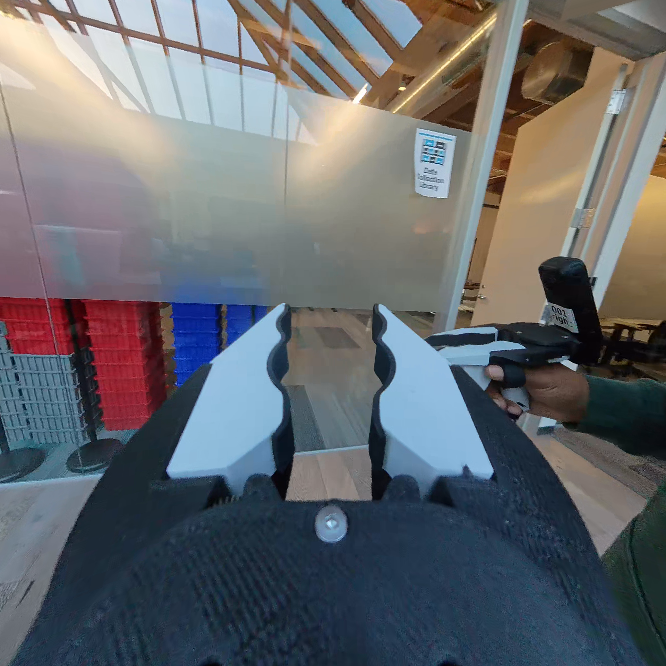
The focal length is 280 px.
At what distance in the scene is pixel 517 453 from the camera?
66 millimetres

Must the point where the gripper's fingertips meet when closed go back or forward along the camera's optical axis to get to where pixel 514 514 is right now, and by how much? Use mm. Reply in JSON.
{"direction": "back", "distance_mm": 97}

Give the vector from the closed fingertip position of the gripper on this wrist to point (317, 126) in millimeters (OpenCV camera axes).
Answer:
(-68, -882, 1058)

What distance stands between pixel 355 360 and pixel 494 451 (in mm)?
2637

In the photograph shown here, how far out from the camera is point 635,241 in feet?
6.30

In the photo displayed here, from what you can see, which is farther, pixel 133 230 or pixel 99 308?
pixel 99 308

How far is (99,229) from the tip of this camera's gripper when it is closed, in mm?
1421

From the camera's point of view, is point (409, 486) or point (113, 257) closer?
point (409, 486)

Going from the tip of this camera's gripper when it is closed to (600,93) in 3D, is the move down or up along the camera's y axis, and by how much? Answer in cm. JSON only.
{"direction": "up", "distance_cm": 144.4}

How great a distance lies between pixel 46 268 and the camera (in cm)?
112.8

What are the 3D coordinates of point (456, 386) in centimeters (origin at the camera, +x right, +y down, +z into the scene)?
(3.8, 1.7, 8.6)

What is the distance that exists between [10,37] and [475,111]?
1835 millimetres

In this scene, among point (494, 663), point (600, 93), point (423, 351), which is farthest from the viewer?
point (600, 93)

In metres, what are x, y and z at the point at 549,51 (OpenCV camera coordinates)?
(1.572, -2.040, 2.027)

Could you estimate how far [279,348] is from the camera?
101mm

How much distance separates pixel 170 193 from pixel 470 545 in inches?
56.77

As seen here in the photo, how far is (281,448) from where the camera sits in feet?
0.23

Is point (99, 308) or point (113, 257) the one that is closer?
point (113, 257)

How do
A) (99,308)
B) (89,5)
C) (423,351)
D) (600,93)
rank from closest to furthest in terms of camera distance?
(423,351), (89,5), (99,308), (600,93)

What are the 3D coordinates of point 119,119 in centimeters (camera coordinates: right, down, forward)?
(-79.7, -79.5, 104.1)

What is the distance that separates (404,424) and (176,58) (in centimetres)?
152.9

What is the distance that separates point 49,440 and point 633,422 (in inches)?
95.65

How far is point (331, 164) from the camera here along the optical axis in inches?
50.00

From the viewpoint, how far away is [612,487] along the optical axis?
67.15 inches

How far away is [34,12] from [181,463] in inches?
64.94

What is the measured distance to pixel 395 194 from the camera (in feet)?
4.54

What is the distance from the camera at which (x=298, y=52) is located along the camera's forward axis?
3.687 feet
